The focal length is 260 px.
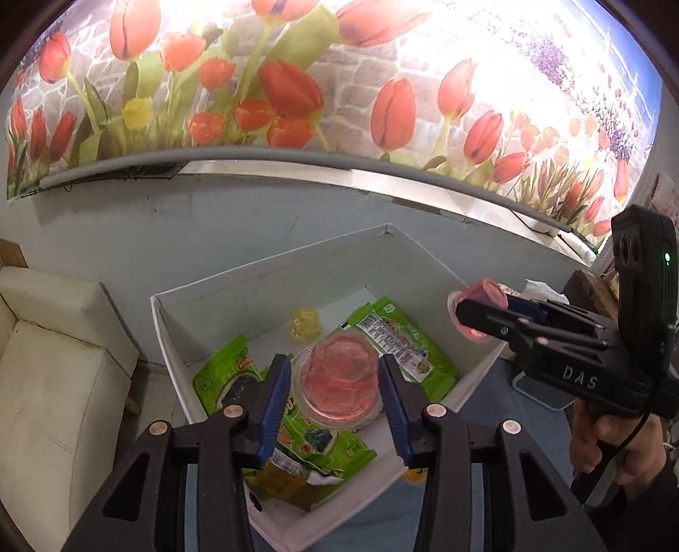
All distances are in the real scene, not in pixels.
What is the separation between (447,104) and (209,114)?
11.78 inches

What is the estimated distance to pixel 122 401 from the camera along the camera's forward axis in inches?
20.68

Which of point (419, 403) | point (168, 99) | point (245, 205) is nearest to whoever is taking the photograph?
point (419, 403)

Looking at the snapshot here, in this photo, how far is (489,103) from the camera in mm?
242

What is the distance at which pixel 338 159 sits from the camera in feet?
0.977

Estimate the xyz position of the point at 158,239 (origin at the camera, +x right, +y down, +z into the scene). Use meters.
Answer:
(-0.319, -0.098, 0.389)

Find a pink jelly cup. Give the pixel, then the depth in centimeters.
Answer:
[342,374], 10.2 centimeters

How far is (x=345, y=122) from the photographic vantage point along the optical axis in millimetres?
268

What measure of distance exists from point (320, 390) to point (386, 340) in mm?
207

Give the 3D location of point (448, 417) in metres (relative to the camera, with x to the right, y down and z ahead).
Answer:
(0.037, 0.041, 0.072)

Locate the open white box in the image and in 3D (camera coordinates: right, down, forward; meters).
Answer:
(272, 283), at (-0.062, -0.010, 0.254)

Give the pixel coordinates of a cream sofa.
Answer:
(51, 353)

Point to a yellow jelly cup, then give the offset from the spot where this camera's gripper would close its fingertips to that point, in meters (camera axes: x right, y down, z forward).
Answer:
(306,325), offset (-0.034, 0.004, 0.181)

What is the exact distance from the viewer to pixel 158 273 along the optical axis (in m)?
0.445

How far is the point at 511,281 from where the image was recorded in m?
0.504

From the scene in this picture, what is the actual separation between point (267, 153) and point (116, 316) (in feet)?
1.983

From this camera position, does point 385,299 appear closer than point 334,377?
No

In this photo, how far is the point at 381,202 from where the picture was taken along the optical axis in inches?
14.90

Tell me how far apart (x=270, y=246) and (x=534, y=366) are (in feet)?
1.325

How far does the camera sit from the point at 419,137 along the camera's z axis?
11.37 inches

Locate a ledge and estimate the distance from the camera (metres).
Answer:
(283, 170), 0.356 metres

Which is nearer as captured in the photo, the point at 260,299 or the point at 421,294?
the point at 260,299
